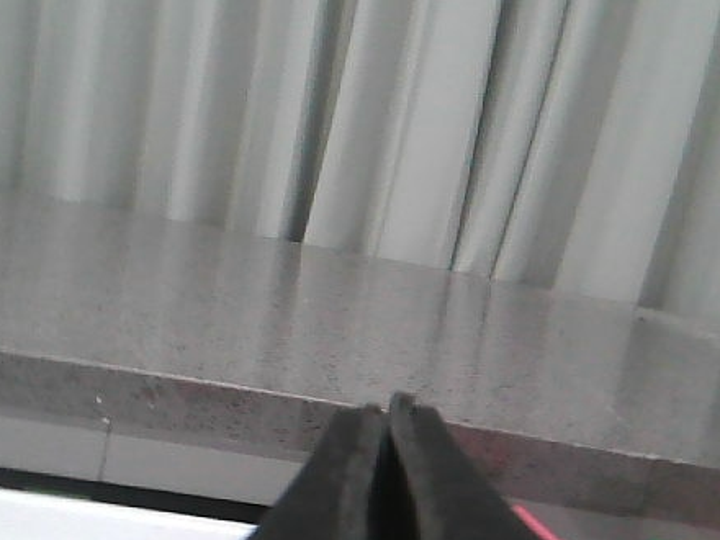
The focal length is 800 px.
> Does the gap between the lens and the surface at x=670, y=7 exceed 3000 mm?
No
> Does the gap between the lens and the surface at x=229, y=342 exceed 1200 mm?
No
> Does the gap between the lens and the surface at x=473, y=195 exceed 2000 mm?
No
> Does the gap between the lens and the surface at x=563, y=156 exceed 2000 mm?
No
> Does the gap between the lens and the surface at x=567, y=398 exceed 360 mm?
Yes
